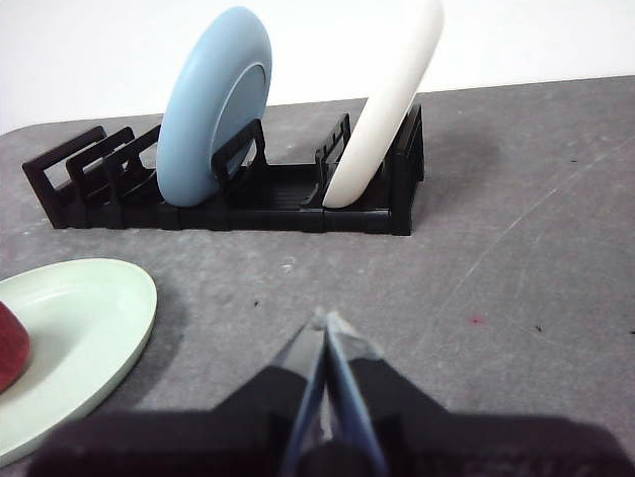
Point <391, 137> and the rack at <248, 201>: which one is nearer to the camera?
Point <391, 137>, it seems.
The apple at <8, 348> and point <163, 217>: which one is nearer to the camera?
The apple at <8, 348>, it seems.
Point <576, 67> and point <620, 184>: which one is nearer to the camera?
Point <620, 184>, it seems.
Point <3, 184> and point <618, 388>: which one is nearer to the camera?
Point <618, 388>, it seems.
